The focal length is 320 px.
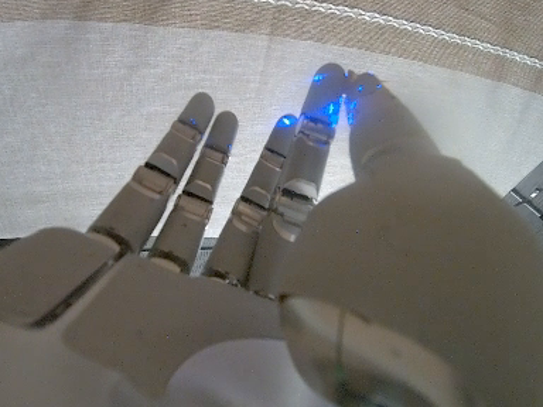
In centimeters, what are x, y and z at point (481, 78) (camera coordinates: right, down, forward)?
(44.9, -25.0, 72.7)

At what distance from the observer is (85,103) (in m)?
0.543

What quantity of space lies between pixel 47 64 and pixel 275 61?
1.267 feet

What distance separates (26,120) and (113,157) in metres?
0.159

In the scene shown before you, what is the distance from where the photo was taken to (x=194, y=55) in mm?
537

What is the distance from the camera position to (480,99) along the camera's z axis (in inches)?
30.17

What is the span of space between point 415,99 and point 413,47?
114 mm

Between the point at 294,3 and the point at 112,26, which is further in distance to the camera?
the point at 294,3

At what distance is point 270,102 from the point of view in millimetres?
632

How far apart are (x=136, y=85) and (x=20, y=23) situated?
0.588 ft

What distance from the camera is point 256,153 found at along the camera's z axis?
0.706 m

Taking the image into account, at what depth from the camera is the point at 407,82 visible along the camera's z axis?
2.235ft

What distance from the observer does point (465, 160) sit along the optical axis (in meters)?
0.891

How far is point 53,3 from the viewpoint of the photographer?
439mm

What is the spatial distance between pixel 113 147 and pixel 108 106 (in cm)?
8.4

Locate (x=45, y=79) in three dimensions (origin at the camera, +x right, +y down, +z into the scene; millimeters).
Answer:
(-382, -193, 500)

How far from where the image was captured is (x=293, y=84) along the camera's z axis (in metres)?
0.618

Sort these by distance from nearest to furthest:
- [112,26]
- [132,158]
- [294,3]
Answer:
[112,26] < [294,3] < [132,158]

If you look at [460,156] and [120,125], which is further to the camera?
[460,156]

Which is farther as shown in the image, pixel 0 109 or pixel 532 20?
pixel 532 20

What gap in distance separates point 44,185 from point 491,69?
97.8 cm

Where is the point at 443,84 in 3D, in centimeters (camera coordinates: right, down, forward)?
(36.1, -23.5, 70.8)

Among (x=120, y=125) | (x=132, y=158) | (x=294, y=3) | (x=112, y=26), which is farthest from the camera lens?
(x=132, y=158)
